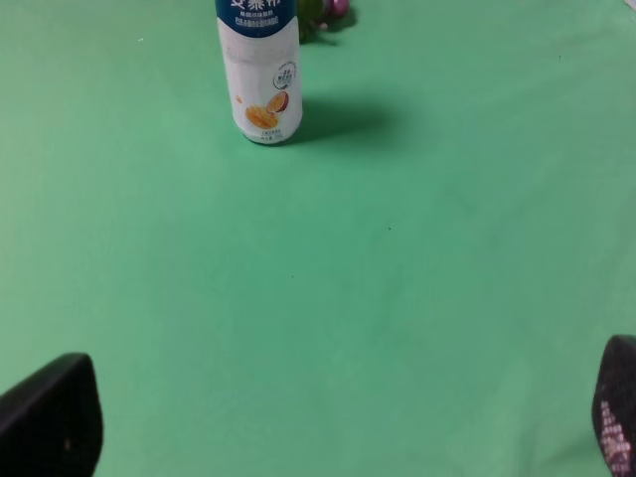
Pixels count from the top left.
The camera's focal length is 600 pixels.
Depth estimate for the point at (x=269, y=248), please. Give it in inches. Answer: About 15.5 in
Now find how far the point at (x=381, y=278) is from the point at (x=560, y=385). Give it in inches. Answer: About 4.7 in
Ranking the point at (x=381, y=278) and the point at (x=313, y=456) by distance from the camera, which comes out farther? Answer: The point at (x=381, y=278)
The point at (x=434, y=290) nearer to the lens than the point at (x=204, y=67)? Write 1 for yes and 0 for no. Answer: 1
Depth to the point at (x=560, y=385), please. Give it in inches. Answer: About 13.8 in
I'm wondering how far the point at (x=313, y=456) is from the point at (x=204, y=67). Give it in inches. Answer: About 12.0 in
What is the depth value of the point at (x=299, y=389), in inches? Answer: About 13.7 in
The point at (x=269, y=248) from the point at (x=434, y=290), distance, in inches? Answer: About 4.3 in
